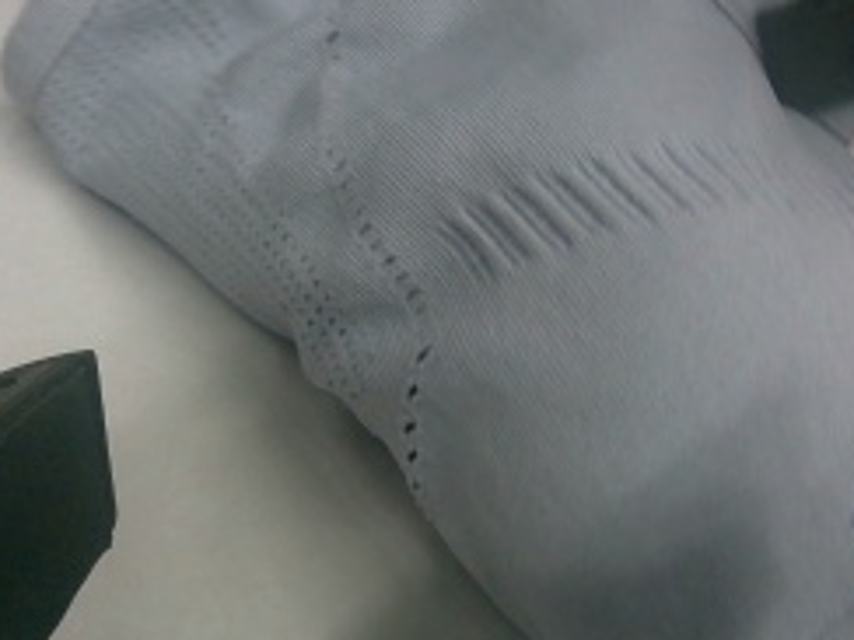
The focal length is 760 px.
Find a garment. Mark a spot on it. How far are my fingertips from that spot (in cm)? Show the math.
Where the fingertips would meet: pixel (478, 408), depth ~ 11.4 cm
Garment: pixel (652, 288), depth ~ 11.9 cm
Forward = object depth - fingertip depth = 11.9 - 11.4 = 0.5 cm
Right of the fingertips ~ 2.8 cm
Down from the fingertips ~ -1.8 cm
Straight-line distance = sqrt(forward**2 + right**2 + down**2) = sqrt(0.5**2 + 2.8**2 + (-1.8)**2) = 3.4 cm
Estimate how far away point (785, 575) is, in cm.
12.3
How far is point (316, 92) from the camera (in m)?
0.163
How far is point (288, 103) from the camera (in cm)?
16.7
